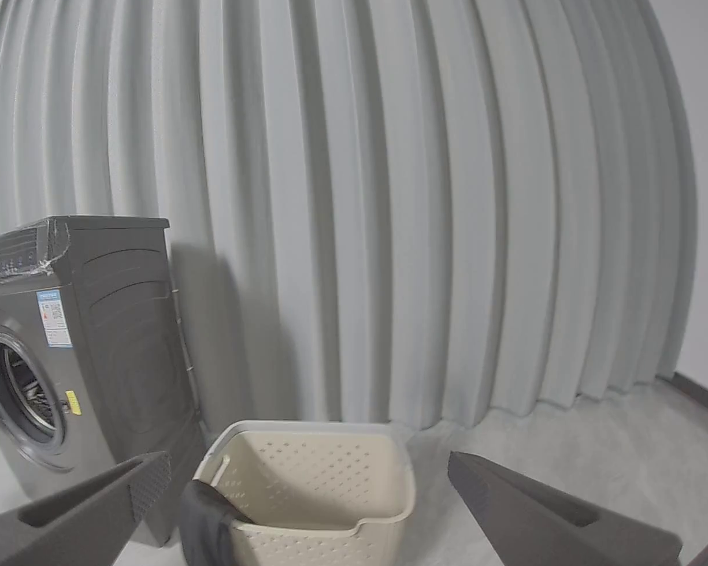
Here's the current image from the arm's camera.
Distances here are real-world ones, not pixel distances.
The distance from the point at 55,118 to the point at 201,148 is 28.2 in.
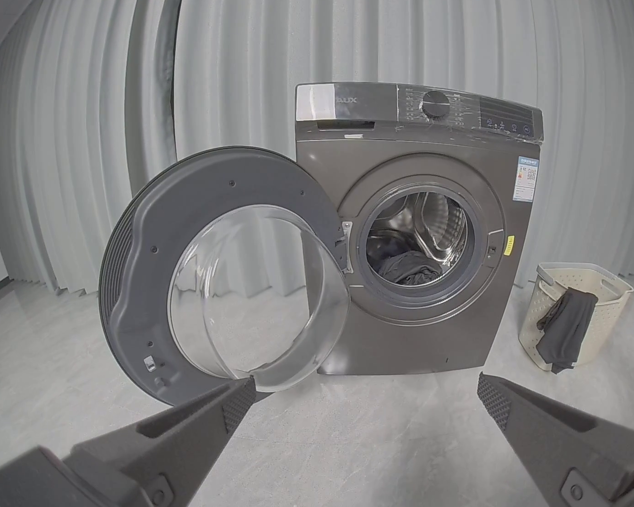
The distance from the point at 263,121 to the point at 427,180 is 31.2 in.
